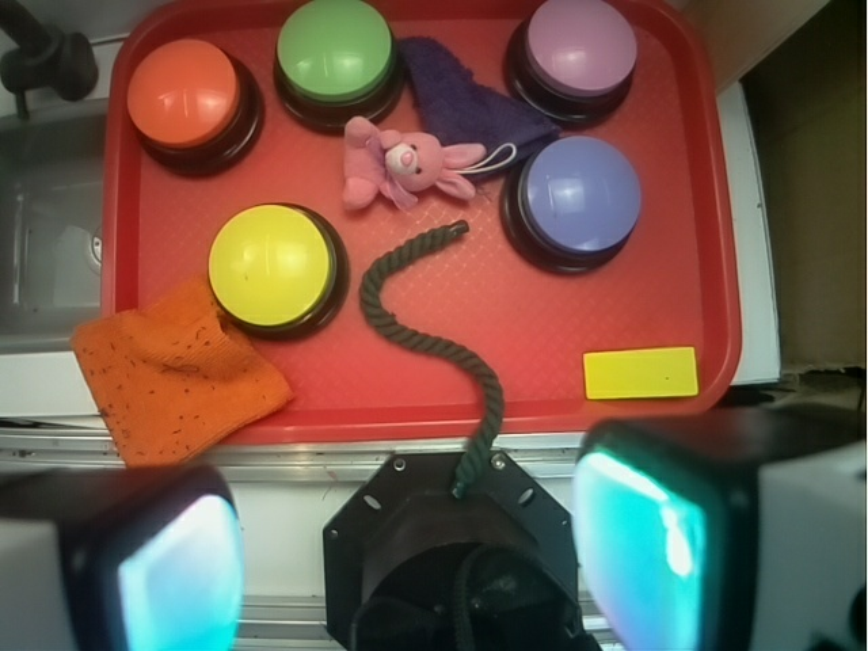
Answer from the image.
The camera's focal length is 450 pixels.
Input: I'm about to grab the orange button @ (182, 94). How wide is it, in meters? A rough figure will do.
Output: 0.07 meters
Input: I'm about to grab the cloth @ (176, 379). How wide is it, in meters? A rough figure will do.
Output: 0.10 meters
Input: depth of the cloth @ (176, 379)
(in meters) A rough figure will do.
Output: 0.26 meters
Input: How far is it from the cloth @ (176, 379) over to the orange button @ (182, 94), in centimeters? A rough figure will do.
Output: 18 centimeters
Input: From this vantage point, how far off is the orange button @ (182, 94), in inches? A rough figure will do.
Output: 11 inches
